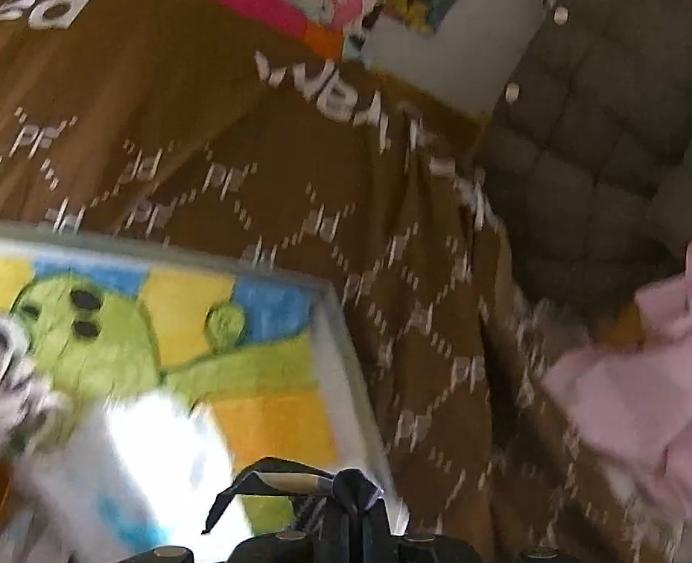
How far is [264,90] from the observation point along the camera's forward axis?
505 millimetres

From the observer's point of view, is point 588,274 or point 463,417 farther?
point 588,274

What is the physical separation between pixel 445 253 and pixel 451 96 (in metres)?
0.589

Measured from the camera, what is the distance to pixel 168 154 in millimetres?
433

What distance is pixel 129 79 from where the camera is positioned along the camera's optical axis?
17.34 inches

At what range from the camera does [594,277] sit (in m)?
0.653

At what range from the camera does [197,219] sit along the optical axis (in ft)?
1.459

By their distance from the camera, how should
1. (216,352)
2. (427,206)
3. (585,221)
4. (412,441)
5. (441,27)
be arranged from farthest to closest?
(441,27), (585,221), (427,206), (412,441), (216,352)

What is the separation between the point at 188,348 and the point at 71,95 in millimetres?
237

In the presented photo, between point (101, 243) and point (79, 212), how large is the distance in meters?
0.041

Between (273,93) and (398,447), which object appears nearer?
(398,447)

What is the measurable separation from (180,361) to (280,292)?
108mm

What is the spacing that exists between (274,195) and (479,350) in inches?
9.01

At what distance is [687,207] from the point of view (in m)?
0.554

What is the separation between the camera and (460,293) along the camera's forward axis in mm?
517

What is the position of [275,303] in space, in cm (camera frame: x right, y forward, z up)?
(-5.6, 44.6, -1.7)

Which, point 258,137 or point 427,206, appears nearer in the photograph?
point 258,137

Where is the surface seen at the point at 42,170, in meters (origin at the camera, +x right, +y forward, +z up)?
(-0.228, 0.375, 0.093)

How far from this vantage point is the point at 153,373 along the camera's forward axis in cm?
35.9

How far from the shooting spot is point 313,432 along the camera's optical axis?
0.397m

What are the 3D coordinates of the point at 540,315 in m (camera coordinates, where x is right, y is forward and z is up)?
(0.234, 0.645, -0.036)

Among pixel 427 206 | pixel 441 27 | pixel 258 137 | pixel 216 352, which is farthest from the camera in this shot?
pixel 441 27

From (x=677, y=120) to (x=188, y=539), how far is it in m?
0.697
